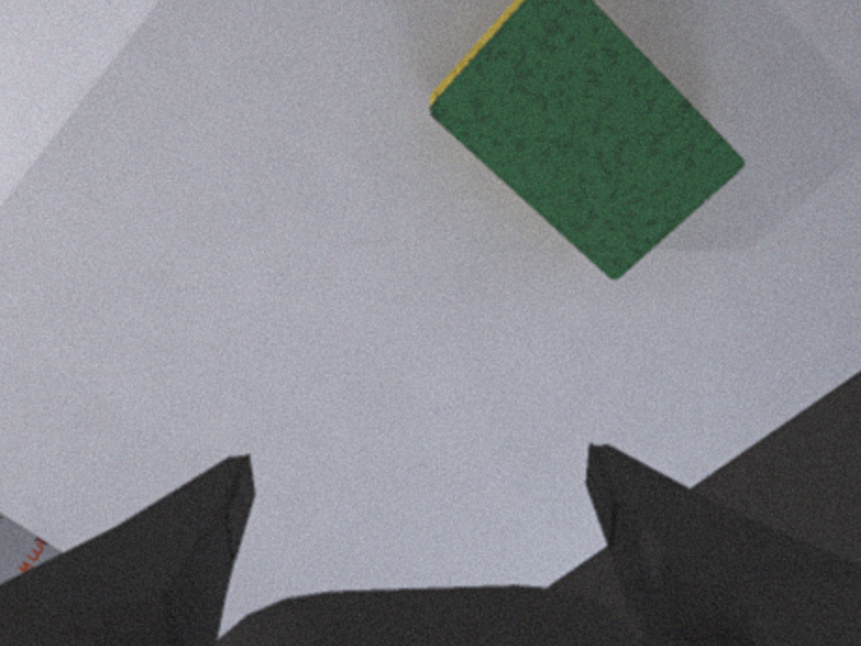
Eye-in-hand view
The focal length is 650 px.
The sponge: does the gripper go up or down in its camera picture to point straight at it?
Up, in its own frame.
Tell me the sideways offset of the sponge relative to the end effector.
6.3 centimetres right to line up with the sponge.
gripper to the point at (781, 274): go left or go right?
The answer is right.
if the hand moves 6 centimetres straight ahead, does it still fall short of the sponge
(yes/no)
yes
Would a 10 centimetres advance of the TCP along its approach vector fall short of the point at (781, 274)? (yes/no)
yes
